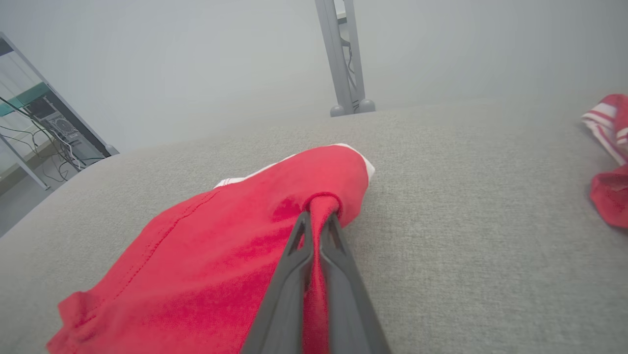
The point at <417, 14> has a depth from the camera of 46.1 cm.
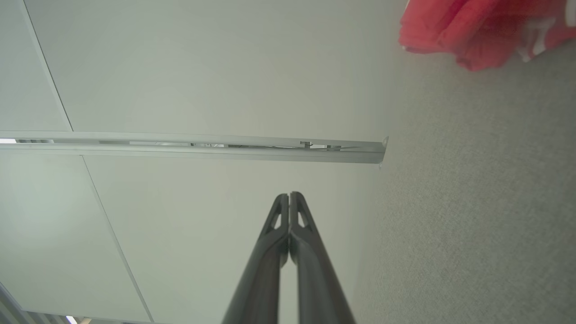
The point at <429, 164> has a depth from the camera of 23.2 cm.
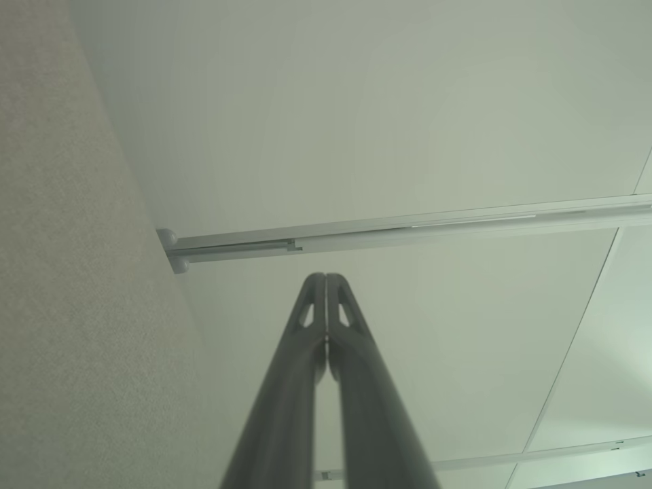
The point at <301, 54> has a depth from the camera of 54.8 cm.
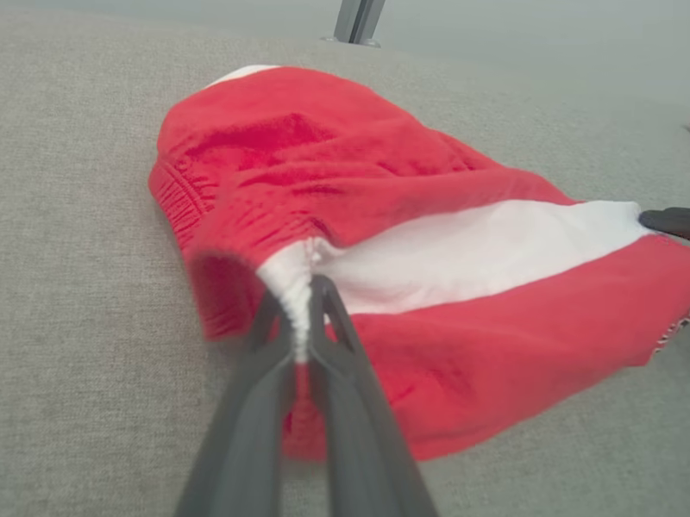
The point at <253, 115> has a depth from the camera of 19.1 cm.
